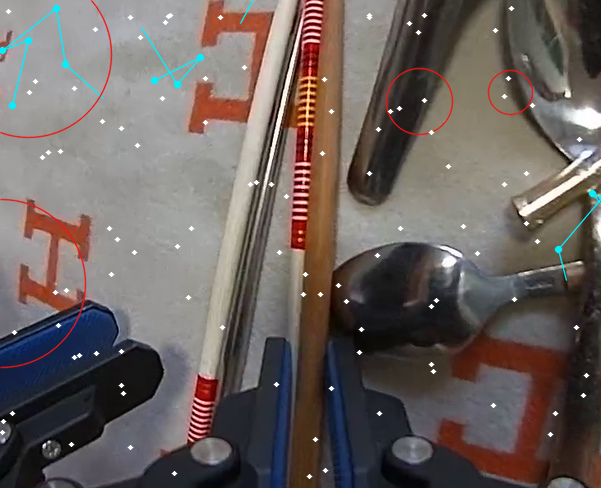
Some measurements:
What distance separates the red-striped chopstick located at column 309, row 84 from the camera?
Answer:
5.0 inches
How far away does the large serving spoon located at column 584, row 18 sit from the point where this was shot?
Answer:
3.4 inches
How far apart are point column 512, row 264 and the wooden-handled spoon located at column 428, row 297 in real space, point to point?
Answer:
0.9 inches
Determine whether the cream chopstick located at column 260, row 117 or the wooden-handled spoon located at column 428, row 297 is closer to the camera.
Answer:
the wooden-handled spoon
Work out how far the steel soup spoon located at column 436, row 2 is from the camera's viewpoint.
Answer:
3.9 inches
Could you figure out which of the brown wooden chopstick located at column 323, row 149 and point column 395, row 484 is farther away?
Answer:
the brown wooden chopstick located at column 323, row 149
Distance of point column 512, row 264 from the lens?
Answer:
4.3 inches
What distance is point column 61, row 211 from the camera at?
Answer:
7.0 inches
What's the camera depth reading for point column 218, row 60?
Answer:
5.7 inches
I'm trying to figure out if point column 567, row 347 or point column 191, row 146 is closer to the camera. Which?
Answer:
point column 567, row 347
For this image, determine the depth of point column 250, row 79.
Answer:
5.5 inches
